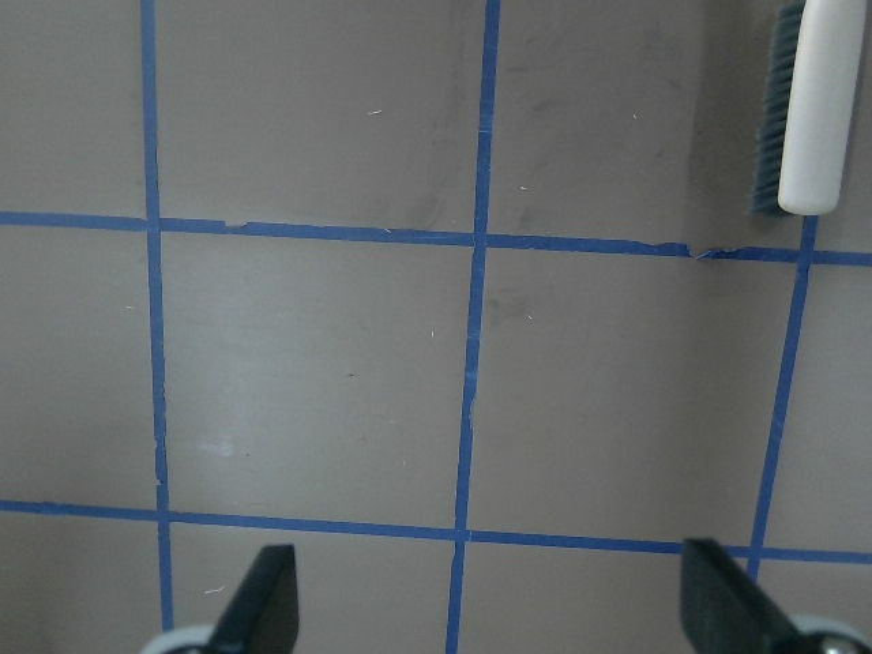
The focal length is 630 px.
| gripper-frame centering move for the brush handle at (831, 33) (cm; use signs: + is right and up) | [22.2, 21.2] |
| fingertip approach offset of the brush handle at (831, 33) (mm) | 242 |
